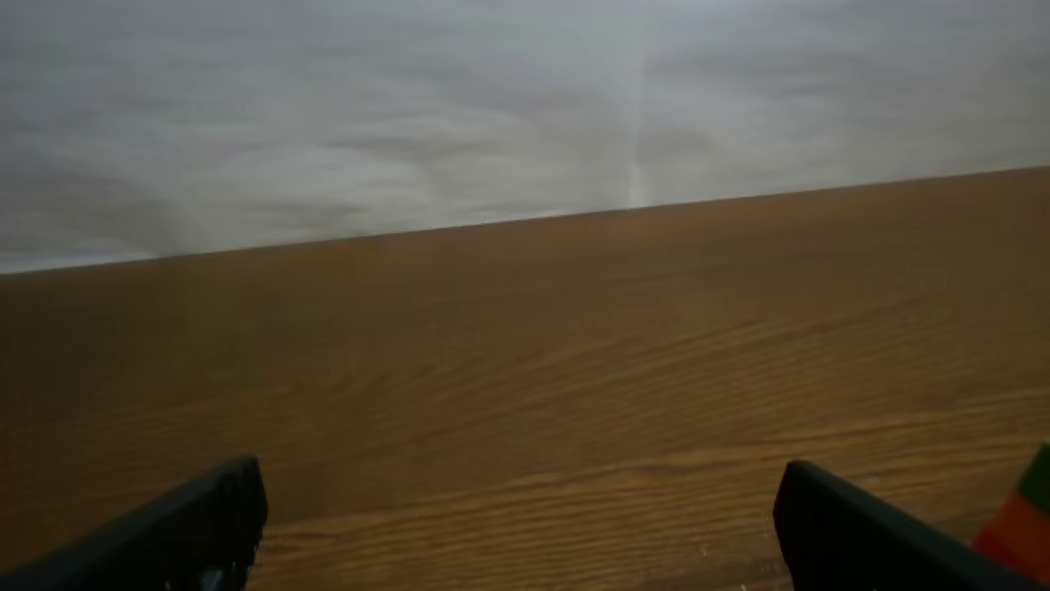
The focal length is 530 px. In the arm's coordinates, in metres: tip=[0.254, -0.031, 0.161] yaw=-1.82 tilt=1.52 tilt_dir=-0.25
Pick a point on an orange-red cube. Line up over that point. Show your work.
Orange-red cube: at (1011, 544)
Where the gripper would land: below the picture
Error right in the picture ~ 0.199 m
Error up in the picture ~ 0.087 m
Picture right, in the arm's axes = (cos(yaw), sin(yaw)) = (cos(-1.82), sin(-1.82)) = (-0.247, -0.969)
Picture up, in the arm's axes = (-sin(yaw), cos(yaw)) = (0.969, -0.247)
Move = error right * picture right + error up * picture up = 0.199 * (-0.247, -0.969) + 0.087 * (0.969, -0.247) = (0.035, -0.214) m
Goal = tip + move = (0.254, -0.031) + (0.035, -0.214) = (0.289, -0.245) m
Distance to move = sqrt(0.035**2 + (-0.214)**2) = 0.217 m
Lined up before the move (within 0.02 m)? 0.217 >= 0.02, so no
